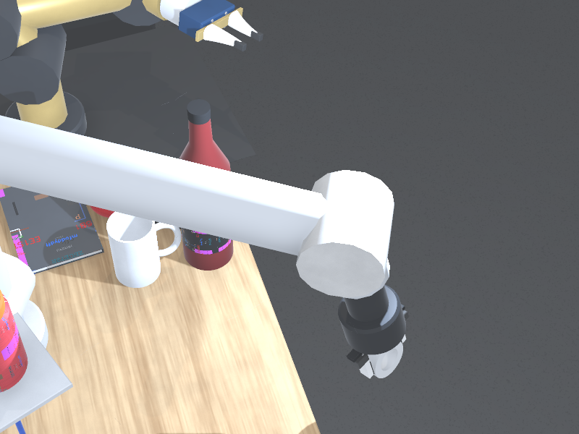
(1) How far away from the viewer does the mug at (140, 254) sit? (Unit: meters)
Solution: 1.36
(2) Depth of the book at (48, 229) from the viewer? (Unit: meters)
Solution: 1.48
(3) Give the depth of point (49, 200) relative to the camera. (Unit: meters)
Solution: 1.51
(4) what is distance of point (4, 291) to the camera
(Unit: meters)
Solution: 1.23
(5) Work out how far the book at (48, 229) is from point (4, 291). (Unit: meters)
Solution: 0.25
